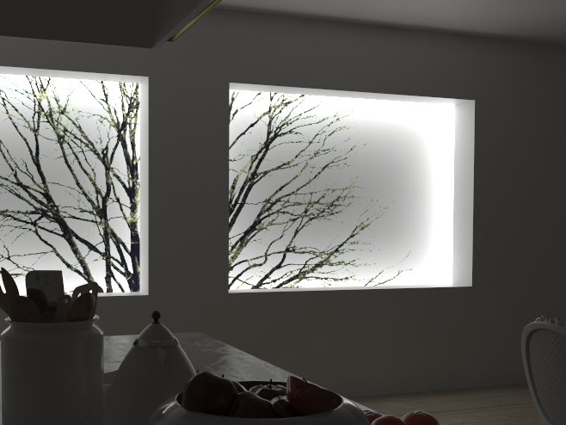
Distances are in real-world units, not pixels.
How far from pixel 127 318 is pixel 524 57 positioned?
325 centimetres

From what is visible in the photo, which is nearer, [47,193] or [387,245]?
[47,193]

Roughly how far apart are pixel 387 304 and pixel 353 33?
1.74 metres

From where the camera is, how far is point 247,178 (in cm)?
506

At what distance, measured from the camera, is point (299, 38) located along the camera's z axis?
15.7ft

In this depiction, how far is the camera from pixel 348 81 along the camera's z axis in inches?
193

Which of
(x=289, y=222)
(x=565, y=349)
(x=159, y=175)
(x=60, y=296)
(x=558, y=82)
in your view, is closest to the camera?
(x=60, y=296)

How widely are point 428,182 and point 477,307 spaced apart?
3.18 ft

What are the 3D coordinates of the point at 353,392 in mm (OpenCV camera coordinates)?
(456, 1160, 4891)

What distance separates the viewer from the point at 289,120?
518 centimetres

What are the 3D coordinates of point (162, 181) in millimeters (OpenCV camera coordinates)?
(-703, -177, 4414)

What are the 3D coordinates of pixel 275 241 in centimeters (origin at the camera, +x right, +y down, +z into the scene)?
(-5, 19, 513)

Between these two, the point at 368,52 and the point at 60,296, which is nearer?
the point at 60,296

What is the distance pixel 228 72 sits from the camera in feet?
15.0

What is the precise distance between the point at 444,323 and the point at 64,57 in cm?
296

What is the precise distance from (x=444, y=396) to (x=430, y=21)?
7.80ft

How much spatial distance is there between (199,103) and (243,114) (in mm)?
591

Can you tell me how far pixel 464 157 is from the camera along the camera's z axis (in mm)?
5372

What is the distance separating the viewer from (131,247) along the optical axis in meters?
4.74

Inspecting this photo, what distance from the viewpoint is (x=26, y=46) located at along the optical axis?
4.13m

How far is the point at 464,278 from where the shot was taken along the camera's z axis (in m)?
5.33

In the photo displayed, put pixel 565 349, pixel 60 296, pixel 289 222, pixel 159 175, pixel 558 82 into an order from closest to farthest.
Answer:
pixel 60 296, pixel 565 349, pixel 159 175, pixel 289 222, pixel 558 82

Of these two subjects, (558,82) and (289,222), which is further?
(558,82)
